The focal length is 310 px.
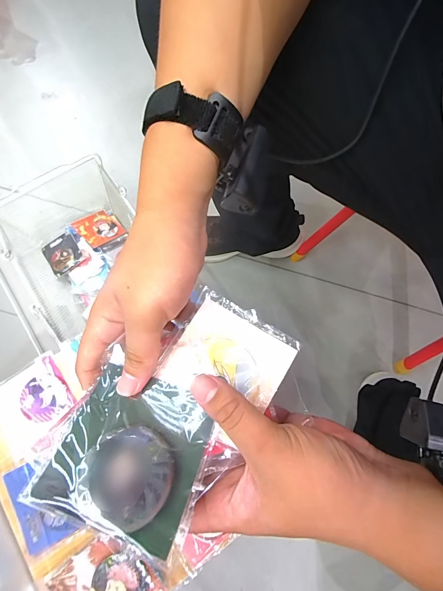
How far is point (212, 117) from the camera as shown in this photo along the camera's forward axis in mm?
211

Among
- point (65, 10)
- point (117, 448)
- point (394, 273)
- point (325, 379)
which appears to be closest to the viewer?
point (117, 448)

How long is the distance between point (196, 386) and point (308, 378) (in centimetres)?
52.6

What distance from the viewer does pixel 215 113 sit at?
212 millimetres

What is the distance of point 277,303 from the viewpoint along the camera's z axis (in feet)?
2.371

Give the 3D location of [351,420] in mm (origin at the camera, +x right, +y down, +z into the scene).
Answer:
(257, 248, 605)

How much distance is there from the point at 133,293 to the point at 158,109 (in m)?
0.125

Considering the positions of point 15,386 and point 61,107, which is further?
point 61,107

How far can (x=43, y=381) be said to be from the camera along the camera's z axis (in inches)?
15.22

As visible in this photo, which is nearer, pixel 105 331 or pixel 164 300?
pixel 164 300

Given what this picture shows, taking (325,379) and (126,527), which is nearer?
(126,527)

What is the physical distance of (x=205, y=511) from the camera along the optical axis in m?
0.198

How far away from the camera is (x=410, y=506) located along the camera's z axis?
169 mm

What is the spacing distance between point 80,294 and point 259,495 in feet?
2.075

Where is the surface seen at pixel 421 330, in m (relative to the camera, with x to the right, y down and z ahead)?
(0.460, 0.080, 0.703)

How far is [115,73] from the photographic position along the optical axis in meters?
0.916

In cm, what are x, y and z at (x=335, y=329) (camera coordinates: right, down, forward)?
(26.6, 7.9, 71.1)

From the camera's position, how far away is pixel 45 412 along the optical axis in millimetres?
378

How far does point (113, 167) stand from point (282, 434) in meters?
0.822

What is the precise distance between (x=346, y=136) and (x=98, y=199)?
0.671m

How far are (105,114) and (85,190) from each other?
25.1cm

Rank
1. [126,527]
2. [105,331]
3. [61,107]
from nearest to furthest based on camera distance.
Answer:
[126,527], [105,331], [61,107]

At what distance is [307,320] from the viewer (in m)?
0.717
